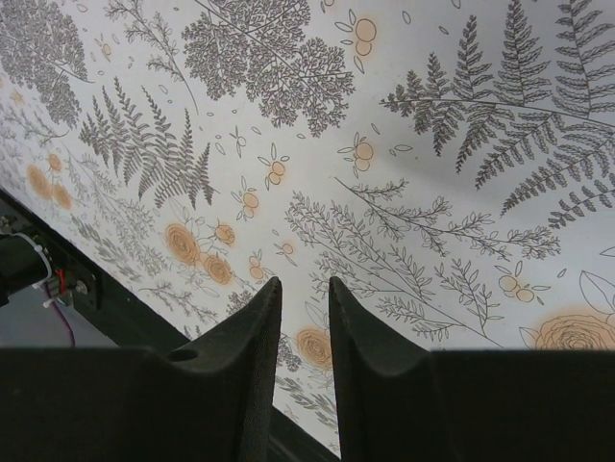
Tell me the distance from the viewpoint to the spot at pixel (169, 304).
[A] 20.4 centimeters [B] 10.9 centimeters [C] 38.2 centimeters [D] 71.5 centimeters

C

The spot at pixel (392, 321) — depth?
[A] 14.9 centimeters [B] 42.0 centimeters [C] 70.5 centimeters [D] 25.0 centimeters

D

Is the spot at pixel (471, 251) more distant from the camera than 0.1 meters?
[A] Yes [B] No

A

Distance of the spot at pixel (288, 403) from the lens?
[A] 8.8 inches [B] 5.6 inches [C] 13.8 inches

C

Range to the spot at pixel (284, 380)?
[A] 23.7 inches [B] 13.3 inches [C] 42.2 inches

B

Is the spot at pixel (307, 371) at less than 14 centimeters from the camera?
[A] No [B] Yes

A

